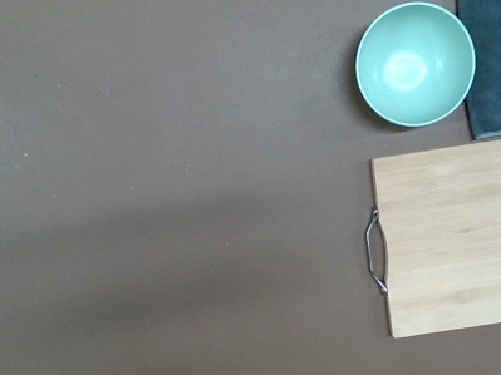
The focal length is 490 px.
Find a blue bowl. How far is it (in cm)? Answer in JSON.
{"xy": [414, 62], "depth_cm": 57.6}
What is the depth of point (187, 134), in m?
0.593
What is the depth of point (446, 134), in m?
0.601
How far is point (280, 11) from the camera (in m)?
0.572
